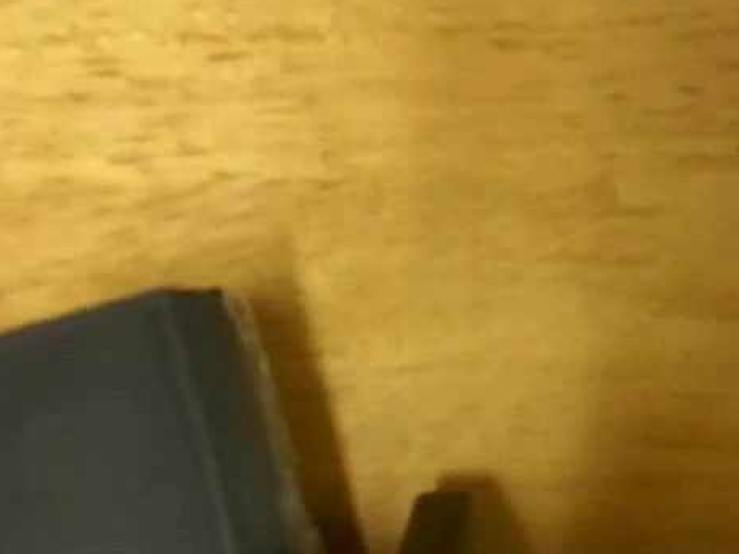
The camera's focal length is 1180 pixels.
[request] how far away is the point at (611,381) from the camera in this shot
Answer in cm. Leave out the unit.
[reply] 16.1
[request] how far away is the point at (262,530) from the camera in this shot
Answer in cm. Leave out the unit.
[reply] 14.1
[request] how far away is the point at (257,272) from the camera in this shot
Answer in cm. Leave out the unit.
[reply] 16.5
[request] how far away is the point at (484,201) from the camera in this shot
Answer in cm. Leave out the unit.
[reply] 16.1
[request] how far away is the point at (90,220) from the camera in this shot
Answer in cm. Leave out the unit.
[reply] 16.6
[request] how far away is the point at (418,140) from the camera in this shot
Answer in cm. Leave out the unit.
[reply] 16.2
